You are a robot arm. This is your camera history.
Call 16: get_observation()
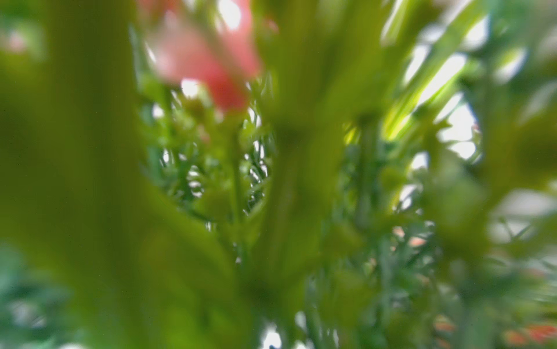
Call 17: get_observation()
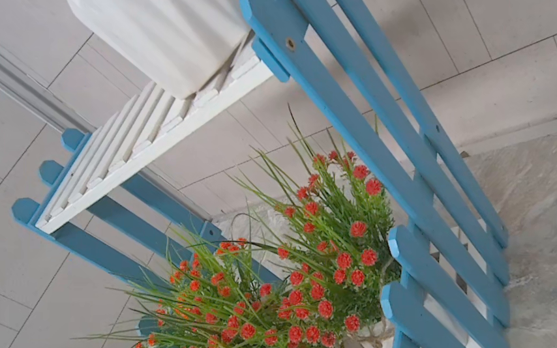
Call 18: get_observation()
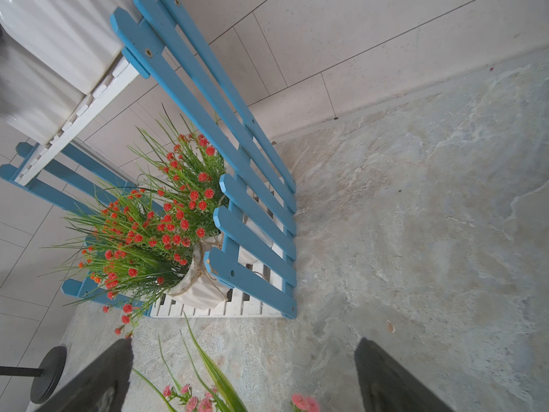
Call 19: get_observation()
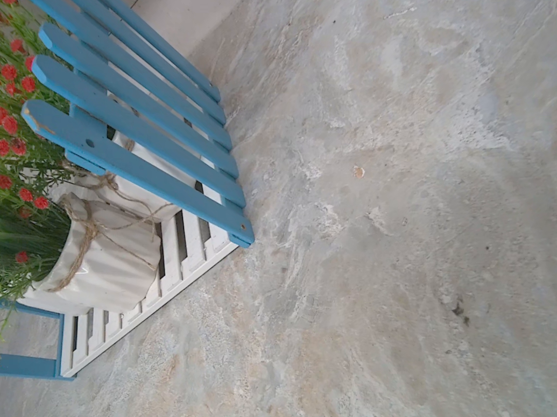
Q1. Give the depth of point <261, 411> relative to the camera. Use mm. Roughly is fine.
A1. 243

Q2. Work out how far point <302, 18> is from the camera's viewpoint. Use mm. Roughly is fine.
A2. 382

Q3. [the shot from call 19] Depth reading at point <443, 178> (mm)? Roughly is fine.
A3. 224

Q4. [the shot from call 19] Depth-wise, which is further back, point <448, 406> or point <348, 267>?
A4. point <348, 267>

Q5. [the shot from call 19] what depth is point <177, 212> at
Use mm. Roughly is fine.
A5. 371

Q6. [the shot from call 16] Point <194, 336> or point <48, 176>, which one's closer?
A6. point <48, 176>

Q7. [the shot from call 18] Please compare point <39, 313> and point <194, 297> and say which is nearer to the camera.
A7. point <194, 297>

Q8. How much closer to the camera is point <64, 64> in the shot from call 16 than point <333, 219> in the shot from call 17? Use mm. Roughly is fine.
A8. 256

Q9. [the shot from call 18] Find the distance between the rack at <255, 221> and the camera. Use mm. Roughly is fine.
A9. 267

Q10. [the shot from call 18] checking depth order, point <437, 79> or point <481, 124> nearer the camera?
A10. point <481, 124>

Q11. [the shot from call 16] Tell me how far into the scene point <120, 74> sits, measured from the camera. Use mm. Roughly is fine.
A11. 39

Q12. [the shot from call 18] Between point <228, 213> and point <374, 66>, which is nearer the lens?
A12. point <228, 213>

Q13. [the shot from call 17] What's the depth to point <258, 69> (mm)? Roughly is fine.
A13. 228

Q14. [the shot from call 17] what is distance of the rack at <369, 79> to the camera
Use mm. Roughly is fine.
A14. 270

